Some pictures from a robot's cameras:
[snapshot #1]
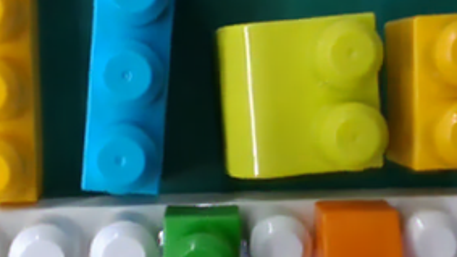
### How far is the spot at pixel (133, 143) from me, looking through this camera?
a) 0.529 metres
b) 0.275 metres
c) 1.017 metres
b)

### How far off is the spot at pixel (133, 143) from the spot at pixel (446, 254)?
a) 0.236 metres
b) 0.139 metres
b)

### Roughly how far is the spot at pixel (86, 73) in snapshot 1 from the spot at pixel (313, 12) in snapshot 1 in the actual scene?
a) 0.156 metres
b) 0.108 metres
b)

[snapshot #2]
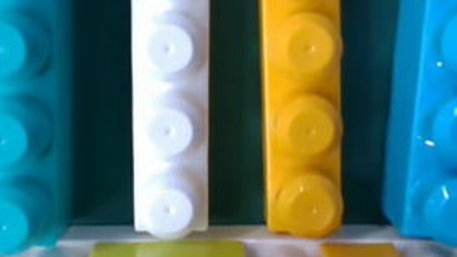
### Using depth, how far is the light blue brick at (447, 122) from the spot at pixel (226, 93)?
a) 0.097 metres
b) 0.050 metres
a)

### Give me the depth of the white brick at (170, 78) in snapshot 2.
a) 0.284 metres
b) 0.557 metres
a)

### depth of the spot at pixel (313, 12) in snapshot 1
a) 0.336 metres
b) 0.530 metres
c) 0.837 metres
a)

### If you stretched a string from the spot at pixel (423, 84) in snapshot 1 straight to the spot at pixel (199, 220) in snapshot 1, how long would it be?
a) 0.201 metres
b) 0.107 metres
b)

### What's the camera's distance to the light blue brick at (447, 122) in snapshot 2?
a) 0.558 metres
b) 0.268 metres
b)

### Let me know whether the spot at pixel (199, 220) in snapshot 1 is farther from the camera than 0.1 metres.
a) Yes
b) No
a)

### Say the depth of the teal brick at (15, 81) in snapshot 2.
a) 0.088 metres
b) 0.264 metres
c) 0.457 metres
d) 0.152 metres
b)

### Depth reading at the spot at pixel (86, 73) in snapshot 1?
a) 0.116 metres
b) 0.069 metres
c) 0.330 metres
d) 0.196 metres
c)

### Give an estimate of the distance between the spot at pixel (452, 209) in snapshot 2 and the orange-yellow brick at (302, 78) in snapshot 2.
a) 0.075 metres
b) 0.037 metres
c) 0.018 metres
a)

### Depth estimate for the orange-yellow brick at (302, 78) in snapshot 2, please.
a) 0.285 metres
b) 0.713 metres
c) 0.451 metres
a)

